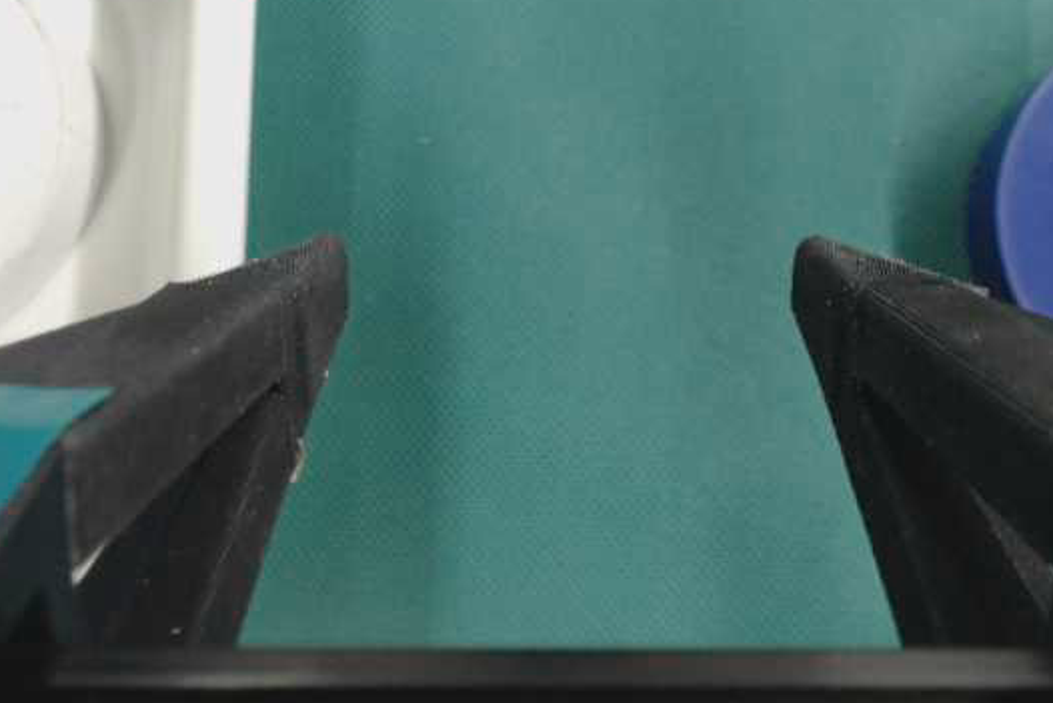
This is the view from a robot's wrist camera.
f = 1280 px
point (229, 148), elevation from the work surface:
3.9 cm
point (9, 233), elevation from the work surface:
1.8 cm
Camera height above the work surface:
23.6 cm
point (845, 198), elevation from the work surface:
0.0 cm
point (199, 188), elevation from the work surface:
4.0 cm
